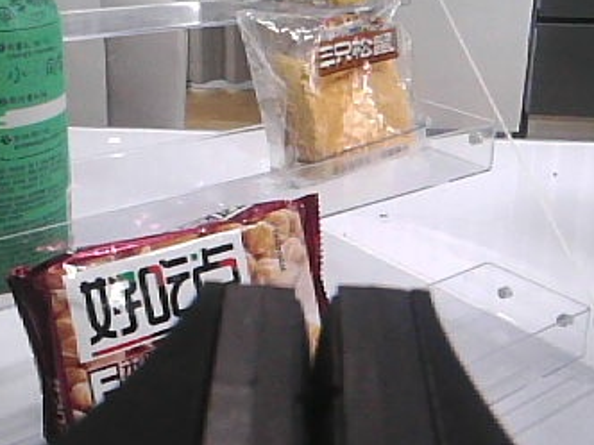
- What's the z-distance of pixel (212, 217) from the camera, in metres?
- 0.398 metres
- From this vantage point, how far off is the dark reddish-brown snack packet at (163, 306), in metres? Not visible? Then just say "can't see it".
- 0.359 metres
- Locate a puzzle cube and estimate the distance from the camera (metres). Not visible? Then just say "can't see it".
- can't see it
